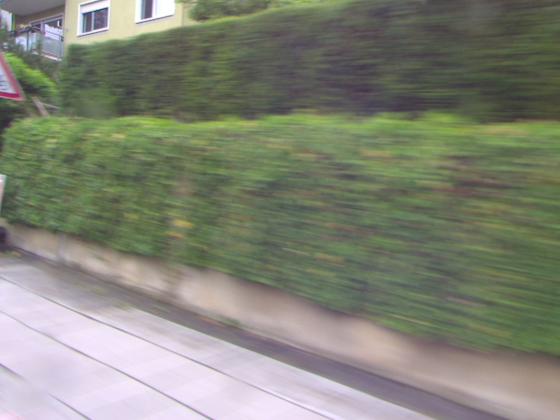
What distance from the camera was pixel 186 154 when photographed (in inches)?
224

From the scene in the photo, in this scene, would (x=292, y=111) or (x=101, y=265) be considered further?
(x=101, y=265)

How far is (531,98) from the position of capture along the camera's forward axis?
13.5 ft

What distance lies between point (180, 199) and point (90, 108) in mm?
3852

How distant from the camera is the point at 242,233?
4.90 metres

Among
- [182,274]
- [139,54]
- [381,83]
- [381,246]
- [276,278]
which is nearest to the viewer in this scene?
[381,246]

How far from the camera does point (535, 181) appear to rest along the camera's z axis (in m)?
3.29

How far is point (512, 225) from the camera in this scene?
3.34 m

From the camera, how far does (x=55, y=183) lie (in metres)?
7.41

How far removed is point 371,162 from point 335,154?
0.39 m

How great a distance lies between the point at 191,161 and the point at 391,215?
7.75 feet

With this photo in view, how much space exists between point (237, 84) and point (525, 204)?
409 centimetres

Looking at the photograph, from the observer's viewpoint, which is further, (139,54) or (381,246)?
(139,54)

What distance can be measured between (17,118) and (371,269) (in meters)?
8.13

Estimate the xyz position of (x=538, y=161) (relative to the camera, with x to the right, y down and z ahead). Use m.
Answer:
(1.72, -0.31, 3.24)

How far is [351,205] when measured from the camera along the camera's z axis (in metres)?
4.25

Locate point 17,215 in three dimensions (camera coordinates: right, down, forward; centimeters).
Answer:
(-374, 8, 794)

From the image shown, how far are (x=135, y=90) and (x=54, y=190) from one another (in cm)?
177

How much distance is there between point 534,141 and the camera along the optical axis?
3366 millimetres

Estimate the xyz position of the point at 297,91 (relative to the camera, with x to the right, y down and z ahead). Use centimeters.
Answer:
(21, -125, 568)

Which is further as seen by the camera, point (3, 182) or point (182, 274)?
point (3, 182)

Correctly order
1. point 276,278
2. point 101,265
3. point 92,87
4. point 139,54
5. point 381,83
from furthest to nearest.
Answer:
1. point 92,87
2. point 139,54
3. point 101,265
4. point 381,83
5. point 276,278

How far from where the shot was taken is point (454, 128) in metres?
3.69
